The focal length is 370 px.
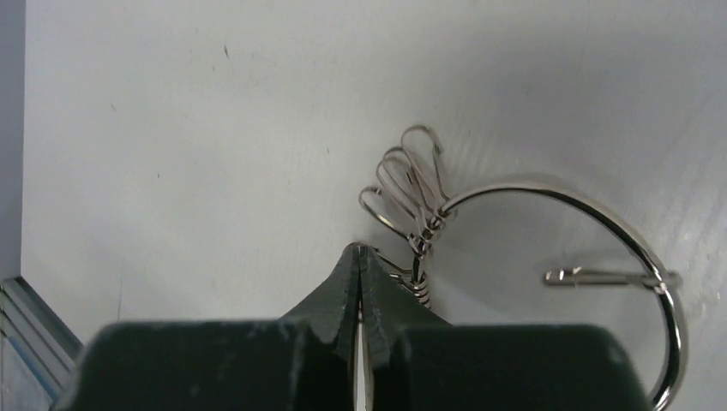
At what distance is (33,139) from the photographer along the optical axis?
0.350 meters

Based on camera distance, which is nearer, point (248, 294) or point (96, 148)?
point (248, 294)

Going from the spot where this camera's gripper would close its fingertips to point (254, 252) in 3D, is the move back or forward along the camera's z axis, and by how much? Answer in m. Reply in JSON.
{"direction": "forward", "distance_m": 0.049}

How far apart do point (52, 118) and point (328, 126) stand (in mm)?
307

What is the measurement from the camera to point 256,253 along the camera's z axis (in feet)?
0.646

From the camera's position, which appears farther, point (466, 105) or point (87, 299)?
point (87, 299)

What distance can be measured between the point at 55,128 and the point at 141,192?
14.9 centimetres

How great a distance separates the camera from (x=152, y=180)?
0.803ft

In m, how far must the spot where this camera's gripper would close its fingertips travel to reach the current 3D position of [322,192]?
0.037

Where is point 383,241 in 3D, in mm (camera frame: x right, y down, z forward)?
(8, 14, 155)

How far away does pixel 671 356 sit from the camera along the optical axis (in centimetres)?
10.7

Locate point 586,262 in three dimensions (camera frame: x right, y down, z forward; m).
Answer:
(0.071, 0.017, 0.117)

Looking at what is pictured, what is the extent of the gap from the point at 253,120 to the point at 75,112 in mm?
211

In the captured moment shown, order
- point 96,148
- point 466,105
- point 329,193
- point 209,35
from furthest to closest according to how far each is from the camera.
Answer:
point 96,148 → point 209,35 → point 329,193 → point 466,105

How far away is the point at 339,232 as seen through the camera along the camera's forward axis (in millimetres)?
167

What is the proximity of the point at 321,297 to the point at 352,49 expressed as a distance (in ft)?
0.360

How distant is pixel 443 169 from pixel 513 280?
47 mm

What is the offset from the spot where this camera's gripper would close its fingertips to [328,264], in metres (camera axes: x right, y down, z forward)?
(-0.015, 0.008, 0.022)

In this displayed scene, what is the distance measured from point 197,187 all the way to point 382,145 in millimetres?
127

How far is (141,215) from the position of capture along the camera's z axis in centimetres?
25.6

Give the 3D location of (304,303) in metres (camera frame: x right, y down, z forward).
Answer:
(-0.014, 0.023, 0.090)

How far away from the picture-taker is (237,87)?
195mm

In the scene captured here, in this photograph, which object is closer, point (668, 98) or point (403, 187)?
point (668, 98)

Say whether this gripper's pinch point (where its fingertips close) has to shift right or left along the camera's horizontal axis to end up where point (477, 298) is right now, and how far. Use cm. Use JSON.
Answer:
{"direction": "right", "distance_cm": 4.3}

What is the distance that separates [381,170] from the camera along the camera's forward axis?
153mm

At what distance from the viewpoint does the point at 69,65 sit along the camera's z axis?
29.8 centimetres

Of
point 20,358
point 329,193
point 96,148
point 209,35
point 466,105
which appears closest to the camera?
point 466,105
